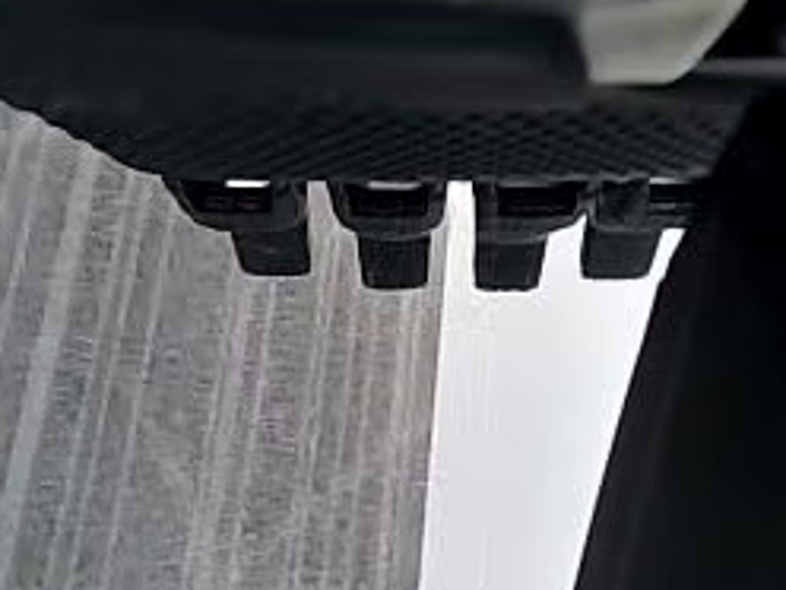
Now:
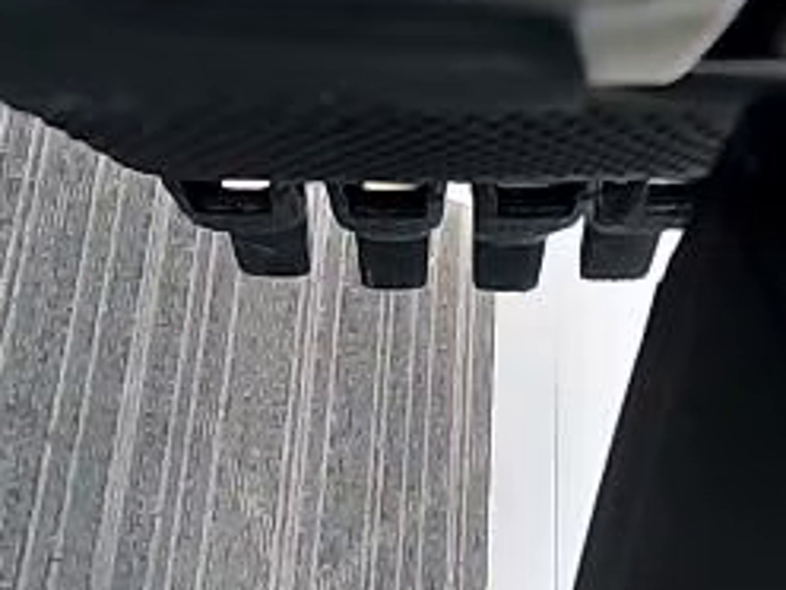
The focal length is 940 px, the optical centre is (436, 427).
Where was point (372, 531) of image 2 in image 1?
[302, 501]
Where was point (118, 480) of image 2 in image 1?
[27, 440]
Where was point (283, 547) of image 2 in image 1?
[205, 515]
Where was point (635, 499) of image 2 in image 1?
on the gripper
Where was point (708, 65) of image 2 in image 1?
on the gripper
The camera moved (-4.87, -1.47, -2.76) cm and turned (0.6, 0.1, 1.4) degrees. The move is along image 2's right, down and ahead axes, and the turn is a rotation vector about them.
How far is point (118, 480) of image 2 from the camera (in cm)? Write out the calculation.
Same point in image 1: (27, 440)
Lens distortion: small
Without the rotation = (27, 440) rotated by (-0.6, -0.1, -1.4) degrees = (26, 460)
Shift in x = 26 - 118 = -92 px
Pixels from centre = 26 - 436 = -410 px
Depth = (focal length * move right - pixels from centre * move ahead) / shift = (940 * (-4.87) - (-410) * (-2.76)) / (-92) = (-4577.8 - 1131.6) / (-92) = -5709.4 / (-92) = 62.1 cm
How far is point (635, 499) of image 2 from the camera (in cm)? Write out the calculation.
Same point in image 1: it moves with the camera, so can't triangulate
Estimated depth ≈ 5.3 cm
